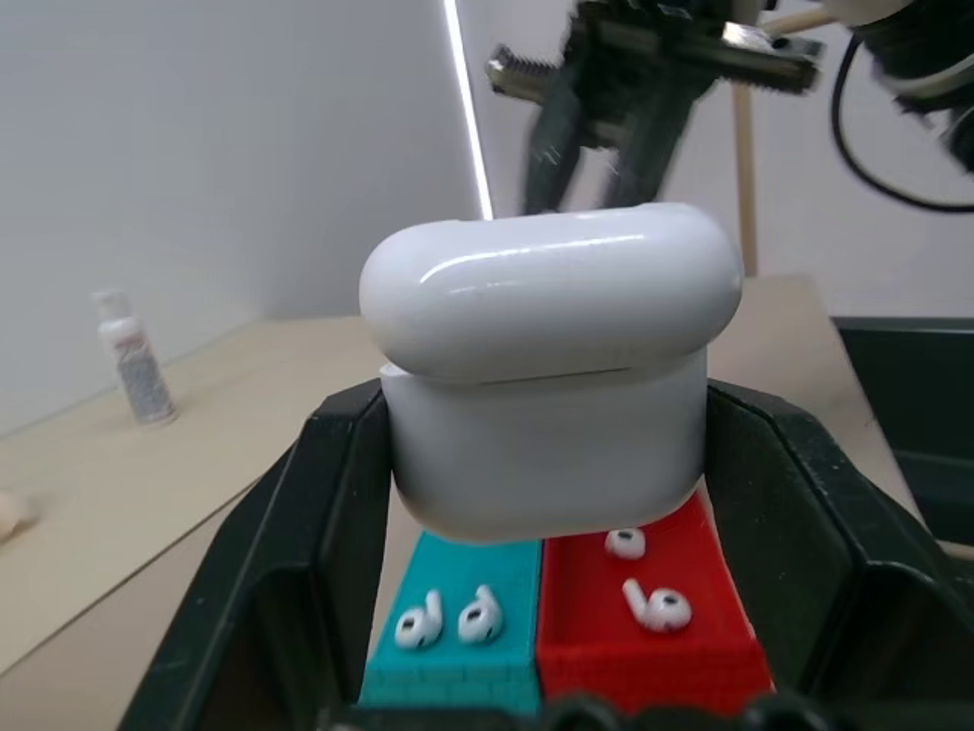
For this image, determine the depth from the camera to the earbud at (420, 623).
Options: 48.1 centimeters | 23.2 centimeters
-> 23.2 centimeters
